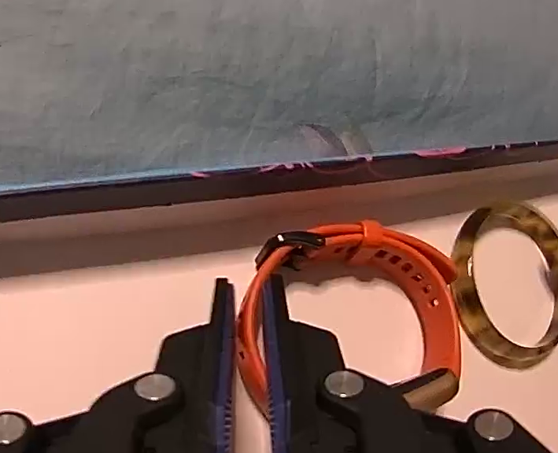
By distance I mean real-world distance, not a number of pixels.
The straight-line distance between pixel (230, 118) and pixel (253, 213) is 6.3 inches.
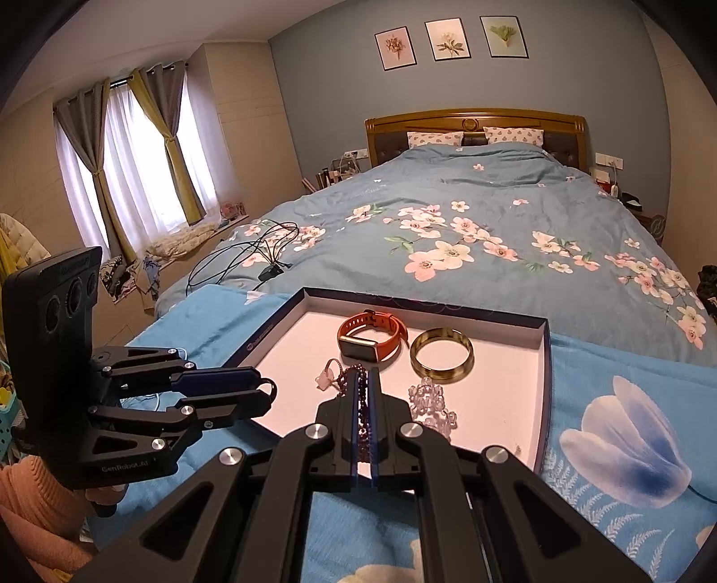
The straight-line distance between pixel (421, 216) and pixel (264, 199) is 88.5 inches.
